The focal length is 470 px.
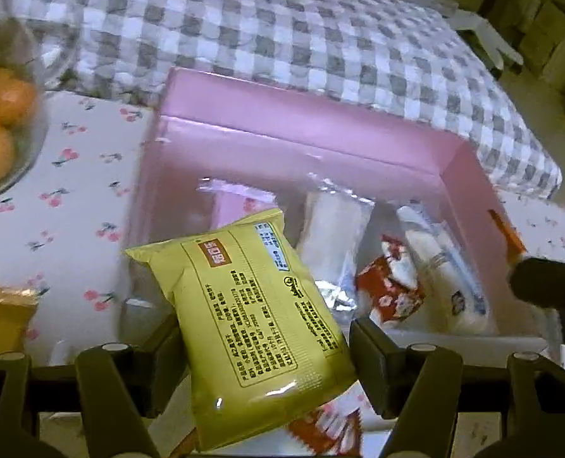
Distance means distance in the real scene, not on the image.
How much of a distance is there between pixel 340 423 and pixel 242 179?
0.607 ft

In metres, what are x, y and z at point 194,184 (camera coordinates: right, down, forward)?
(-0.058, -0.029, 0.306)

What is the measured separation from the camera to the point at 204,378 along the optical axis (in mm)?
129

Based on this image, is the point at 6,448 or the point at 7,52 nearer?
the point at 6,448

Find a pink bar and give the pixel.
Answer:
[238,205]

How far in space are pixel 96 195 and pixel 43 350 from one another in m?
0.108

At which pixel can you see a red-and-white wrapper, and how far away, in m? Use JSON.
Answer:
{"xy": [326, 426], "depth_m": 0.188}

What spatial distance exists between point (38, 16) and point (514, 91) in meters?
1.862

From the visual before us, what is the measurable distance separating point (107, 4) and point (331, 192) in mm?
220

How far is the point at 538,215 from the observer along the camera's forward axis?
436 mm

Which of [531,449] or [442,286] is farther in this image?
[442,286]

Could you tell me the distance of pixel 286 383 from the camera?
0.426 feet

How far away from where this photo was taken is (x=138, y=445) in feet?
0.212

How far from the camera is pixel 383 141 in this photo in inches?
14.91

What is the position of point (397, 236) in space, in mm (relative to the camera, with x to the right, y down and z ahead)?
(83, 6, 335)

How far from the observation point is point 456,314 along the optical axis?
0.887 ft

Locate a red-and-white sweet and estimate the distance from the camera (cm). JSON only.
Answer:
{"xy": [390, 294], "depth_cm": 24.9}

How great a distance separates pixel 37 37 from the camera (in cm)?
29.2

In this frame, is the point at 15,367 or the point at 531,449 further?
the point at 15,367

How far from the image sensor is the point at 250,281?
0.151 metres

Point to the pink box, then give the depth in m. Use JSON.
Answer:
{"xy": [304, 117], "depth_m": 0.355}

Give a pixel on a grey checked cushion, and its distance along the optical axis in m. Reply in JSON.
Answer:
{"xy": [273, 35], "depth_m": 0.360}

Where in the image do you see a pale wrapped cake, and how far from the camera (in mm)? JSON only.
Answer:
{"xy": [333, 224], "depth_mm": 288}
